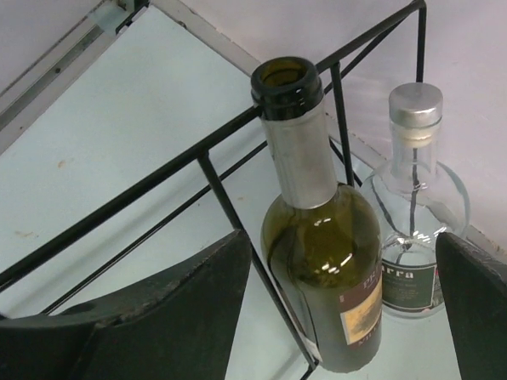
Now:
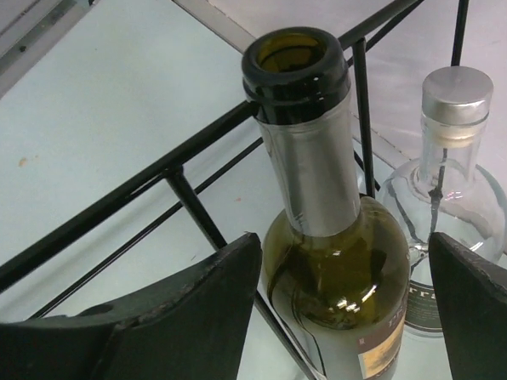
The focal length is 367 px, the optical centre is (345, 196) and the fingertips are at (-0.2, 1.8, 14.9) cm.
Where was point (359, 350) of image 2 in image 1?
[340, 308]
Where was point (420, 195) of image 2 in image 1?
[393, 188]
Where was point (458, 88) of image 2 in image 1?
[418, 100]
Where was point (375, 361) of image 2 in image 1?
[356, 324]
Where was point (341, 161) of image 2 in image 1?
[321, 150]
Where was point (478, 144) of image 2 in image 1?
[437, 144]
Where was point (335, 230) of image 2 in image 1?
[317, 204]
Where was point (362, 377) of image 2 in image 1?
[346, 341]
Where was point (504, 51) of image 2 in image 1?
[462, 70]
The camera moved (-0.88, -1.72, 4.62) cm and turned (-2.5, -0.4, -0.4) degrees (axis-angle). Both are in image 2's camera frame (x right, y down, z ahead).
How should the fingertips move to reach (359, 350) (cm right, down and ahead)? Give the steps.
Same point in image 1: (340, 308)
Lens distortion: small
With the camera's turn undone = (340, 308) rotated by (2.5, 0.4, 0.4) degrees = (342, 291)
Disparity in y = 291 − 350 = -59 px
Pixels from centre = 291 − 196 = 95 px
Depth = (focal length × move down − pixels from centre × move ahead) / disparity = (367 × (-1.72) − 95 × 4.62) / (-59) = (-631.24 − 438.9) / (-59) = -1070.14 / (-59) = 18.1 cm
Right of the camera = (x − centre x) × depth / focal length = (359 − 345) × 18.1 / 367 = 0.7 cm
Down from the camera = (y − centre y) × depth / focal length = (350 − 196) × 18.1 / 367 = 7.6 cm
Offset = (right, down, depth) − fingertips = (0.7, 7.6, 18.1) − (-0.2, 1.8, 14.9) = (0.9, 5.8, 3.2) cm
Between the fingers? no
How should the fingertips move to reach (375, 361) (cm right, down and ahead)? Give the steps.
Same point in image 1: (356, 324)
Lens distortion: small
With the camera's turn undone = (356, 324) rotated by (2.5, 0.4, 0.4) degrees = (358, 306)
Disparity in y = 306 − 361 = -55 px
Pixels from centre = 306 − 196 = 110 px
Depth = (focal length × move down − pixels from centre × move ahead) / disparity = (367 × (-1.72) − 110 × 4.62) / (-55) = (-631.24 − 508.2) / (-55) = -1139.44 / (-55) = 20.7 cm
Right of the camera = (x − centre x) × depth / focal length = (375 − 345) × 20.7 / 367 = 1.7 cm
Down from the camera = (y − centre y) × depth / focal length = (361 − 196) × 20.7 / 367 = 9.3 cm
Offset = (right, down, depth) − fingertips = (1.7, 9.3, 20.7) − (-0.2, 1.8, 14.9) = (1.9, 7.5, 5.8) cm
Between the fingers? no
